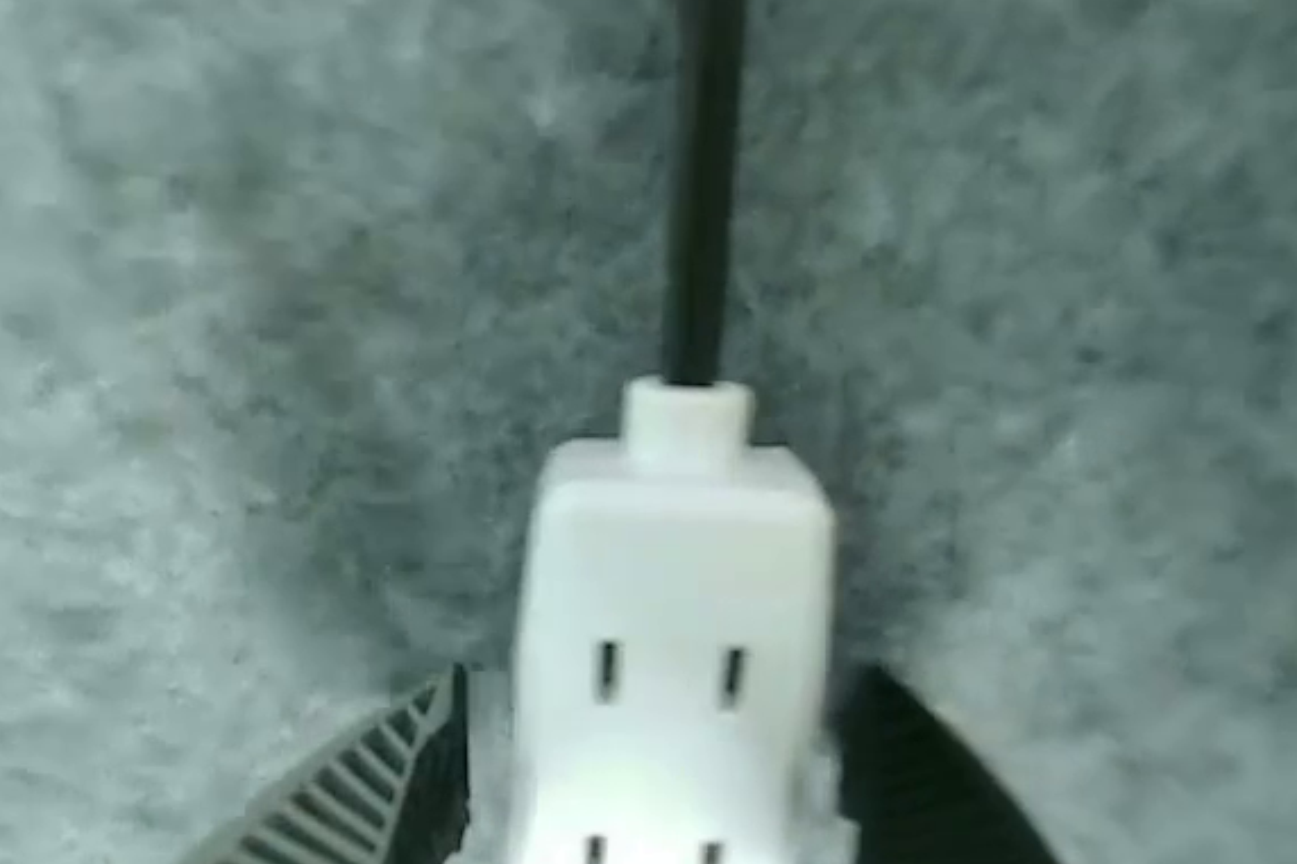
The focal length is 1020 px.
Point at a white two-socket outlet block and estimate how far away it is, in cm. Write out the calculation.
Position in the image: (679, 554)
Endpoints: (517, 642), (827, 667)
Size in pixels = √((827 - 517)² + (667 - 642)²) = 311 px
Actual size ≈ 3.4 cm
Depth = focal length × actual size / size in pixels = 1020 × 3.4 / 311 = 11.2 cm
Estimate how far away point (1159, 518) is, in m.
0.134
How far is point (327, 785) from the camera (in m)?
0.104
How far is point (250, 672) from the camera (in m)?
0.146
